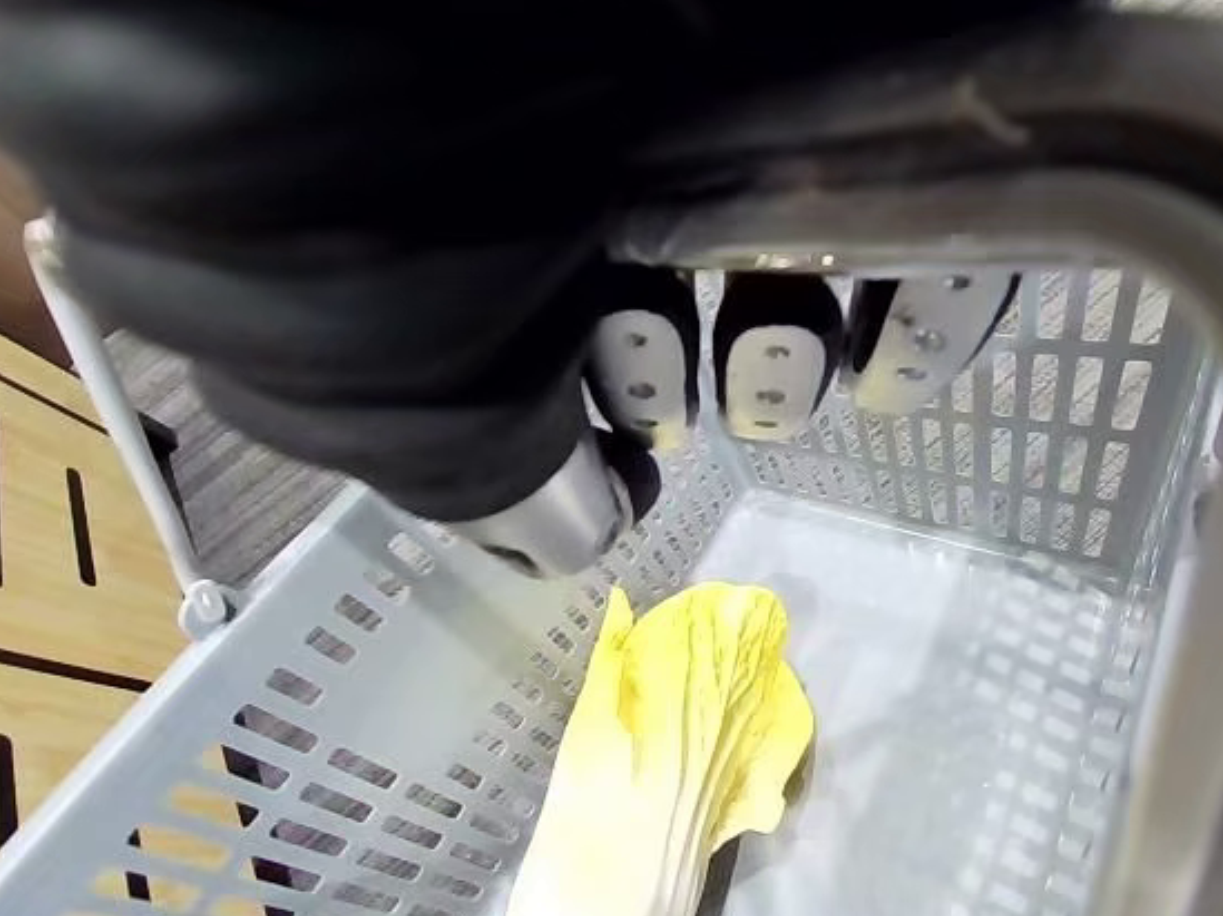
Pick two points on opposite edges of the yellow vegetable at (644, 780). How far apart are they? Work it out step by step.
Physical size ≈ 9.0 cm
Endpoints: (560, 752), (776, 825)
Size in pixels = √((776 - 560)² + (825 - 752)²) = 228 px
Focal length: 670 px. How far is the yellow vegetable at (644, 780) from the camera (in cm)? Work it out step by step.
Distance from the camera = focal length × physical size / size in pixels = 670 × 9.0 / 228 = 26.4 cm
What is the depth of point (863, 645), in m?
0.314
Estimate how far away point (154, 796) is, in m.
0.181
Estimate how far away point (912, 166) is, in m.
0.052
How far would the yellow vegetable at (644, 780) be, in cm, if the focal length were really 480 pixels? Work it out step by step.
Distance from the camera = focal length × physical size / size in pixels = 480 × 9.0 / 228 = 18.9 cm
